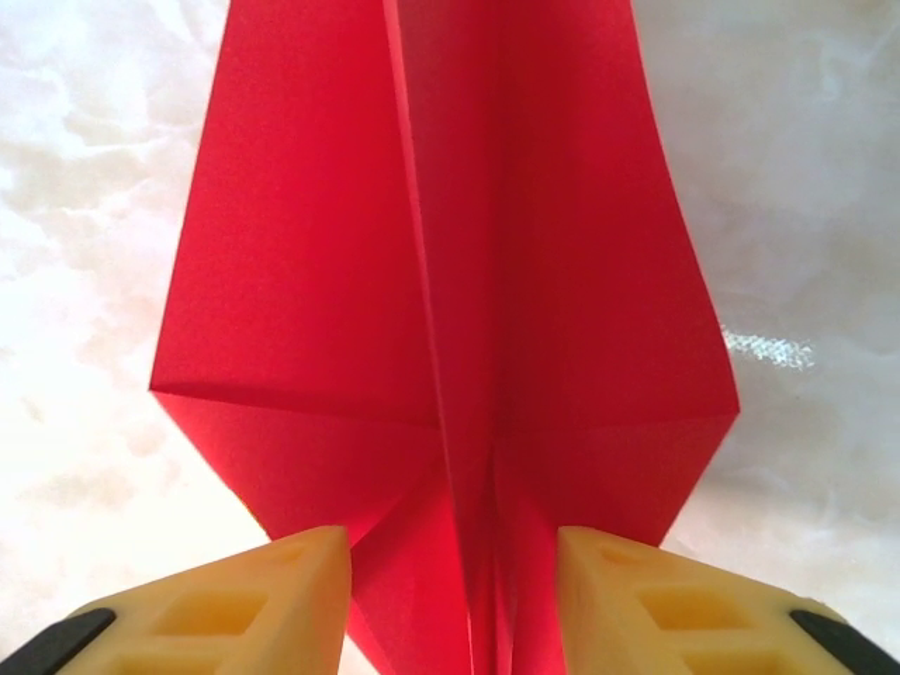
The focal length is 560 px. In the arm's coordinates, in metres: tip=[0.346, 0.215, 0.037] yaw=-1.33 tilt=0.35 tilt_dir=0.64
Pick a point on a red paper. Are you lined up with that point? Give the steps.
Red paper: at (408, 404)
Spot straight below the gripper: (454, 552)
Error right in the picture: about -0.007 m
Error up in the picture: about 0.026 m
Picture right, in the arm's axes = (cos(yaw), sin(yaw)) = (cos(-1.33), sin(-1.33)) = (0.238, -0.971)
Picture up, in the arm's axes = (-sin(yaw), cos(yaw)) = (0.971, 0.238)
Move = error right * picture right + error up * picture up = -0.007 * (0.238, -0.971) + 0.026 * (0.971, 0.238) = (0.024, 0.013) m
New position = tip + move = (0.346, 0.215) + (0.024, 0.013) = (0.370, 0.228) m
Distance to move = sqrt(0.024^2 + 0.013^2) = 0.027 m
Lined up (within 0.02 m)? 0.027 >= 0.02, so no
